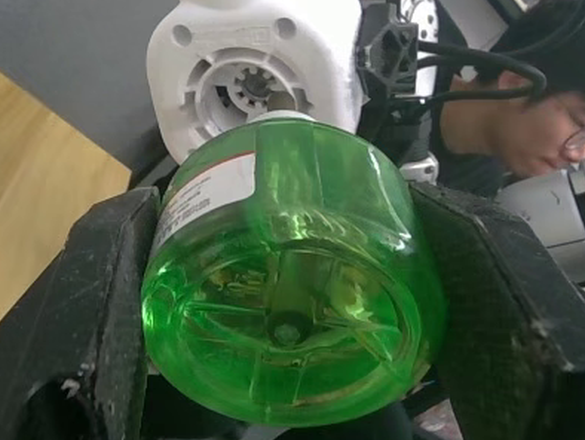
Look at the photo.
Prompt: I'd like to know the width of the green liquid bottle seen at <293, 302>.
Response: approx. 4.0 centimeters

